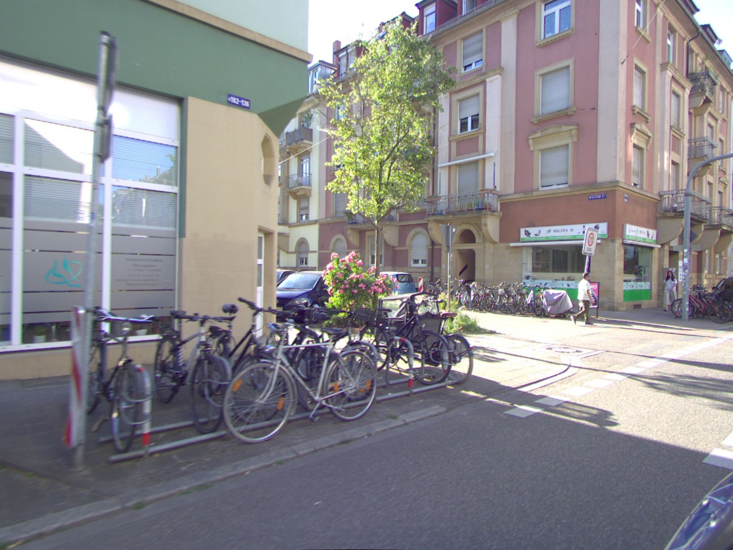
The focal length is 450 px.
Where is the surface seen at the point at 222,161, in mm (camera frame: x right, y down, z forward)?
(-2340, -1777, 7288)

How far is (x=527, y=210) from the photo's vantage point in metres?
21.3

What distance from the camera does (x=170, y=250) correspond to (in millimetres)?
6976

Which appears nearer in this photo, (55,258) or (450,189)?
(55,258)

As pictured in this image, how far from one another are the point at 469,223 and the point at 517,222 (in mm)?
2529

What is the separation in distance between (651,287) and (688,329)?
931 cm

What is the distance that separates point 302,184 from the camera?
33.7 metres

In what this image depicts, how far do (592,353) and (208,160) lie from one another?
25.2 ft

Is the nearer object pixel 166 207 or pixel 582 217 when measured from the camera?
pixel 166 207

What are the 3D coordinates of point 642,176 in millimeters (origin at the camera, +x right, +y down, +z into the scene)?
(12263, -4218, 20530)

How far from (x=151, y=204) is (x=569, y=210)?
17.8 metres

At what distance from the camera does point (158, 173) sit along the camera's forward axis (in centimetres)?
686

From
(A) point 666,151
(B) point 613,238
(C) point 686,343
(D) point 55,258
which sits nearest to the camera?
(D) point 55,258

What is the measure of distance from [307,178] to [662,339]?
2842 cm

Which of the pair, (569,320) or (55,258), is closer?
(55,258)

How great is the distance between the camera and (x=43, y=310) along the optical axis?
19.4ft

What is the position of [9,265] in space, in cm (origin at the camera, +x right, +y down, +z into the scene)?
(-453, -12, 565)

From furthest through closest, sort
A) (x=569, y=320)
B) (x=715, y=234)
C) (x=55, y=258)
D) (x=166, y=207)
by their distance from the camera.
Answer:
(x=715, y=234)
(x=569, y=320)
(x=166, y=207)
(x=55, y=258)

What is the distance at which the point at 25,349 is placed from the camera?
5.78 m

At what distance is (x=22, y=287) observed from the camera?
227 inches

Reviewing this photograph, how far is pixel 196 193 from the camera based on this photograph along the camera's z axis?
7.02 meters

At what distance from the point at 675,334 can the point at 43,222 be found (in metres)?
13.6

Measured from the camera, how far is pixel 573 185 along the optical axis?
1956 cm
